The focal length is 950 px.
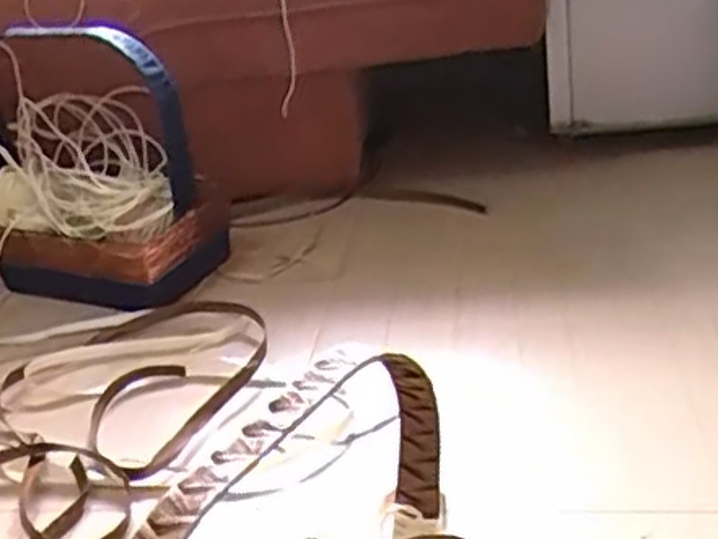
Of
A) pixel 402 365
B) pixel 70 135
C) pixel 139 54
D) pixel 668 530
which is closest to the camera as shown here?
pixel 402 365

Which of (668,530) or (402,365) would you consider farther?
(668,530)

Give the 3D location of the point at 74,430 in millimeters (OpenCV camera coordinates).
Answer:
(-408, 231, 1358)

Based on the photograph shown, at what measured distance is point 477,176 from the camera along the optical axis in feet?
6.757

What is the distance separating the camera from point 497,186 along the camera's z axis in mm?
2058

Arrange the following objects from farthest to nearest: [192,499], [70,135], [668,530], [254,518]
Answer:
[70,135] > [254,518] > [668,530] > [192,499]

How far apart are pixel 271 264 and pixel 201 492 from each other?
120.7 centimetres

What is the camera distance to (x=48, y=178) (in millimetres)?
1721

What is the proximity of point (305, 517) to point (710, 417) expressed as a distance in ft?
1.776

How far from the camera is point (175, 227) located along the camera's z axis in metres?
1.614

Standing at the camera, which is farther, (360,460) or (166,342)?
(166,342)

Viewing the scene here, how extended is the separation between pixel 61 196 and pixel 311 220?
47.3 cm

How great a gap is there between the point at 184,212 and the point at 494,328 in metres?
0.579

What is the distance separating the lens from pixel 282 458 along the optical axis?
126.6 centimetres

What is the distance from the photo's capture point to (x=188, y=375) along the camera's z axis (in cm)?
144.4

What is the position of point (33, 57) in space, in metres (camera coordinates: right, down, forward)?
(-0.636, -0.413, 1.838)

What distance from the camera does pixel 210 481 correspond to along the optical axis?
55.4cm

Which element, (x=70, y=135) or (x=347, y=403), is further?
(x=70, y=135)

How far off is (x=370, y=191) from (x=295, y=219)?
0.220 metres

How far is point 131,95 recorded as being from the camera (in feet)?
5.770

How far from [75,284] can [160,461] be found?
538mm

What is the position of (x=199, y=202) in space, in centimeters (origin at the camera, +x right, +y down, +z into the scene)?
(-29.9, -12.5, 177.4)

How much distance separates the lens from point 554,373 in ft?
4.689
